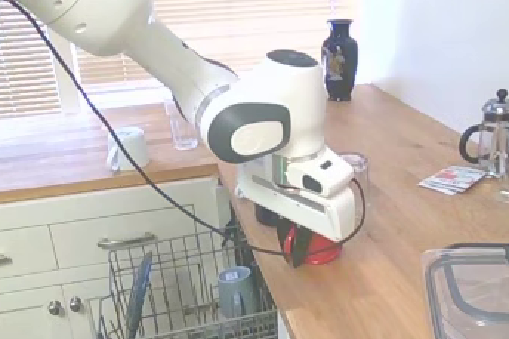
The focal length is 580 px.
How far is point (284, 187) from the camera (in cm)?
83.0
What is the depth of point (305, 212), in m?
0.842
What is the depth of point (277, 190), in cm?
86.9
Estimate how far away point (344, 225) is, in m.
0.806
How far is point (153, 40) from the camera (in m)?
0.735
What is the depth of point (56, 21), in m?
0.588
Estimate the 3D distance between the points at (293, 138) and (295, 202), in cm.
11.6
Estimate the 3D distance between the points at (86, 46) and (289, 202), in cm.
37.5
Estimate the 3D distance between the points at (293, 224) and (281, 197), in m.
0.049
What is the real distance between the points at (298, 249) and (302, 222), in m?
0.063
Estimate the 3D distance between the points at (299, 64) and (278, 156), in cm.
13.1
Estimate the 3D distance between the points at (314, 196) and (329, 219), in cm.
4.2
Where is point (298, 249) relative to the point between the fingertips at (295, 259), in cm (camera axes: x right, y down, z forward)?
0.2, -2.1, -3.5
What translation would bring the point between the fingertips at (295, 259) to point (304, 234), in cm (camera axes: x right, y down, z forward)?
1.0, -4.5, -5.3
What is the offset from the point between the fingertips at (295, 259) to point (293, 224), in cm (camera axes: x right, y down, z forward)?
-0.6, -6.1, -5.4
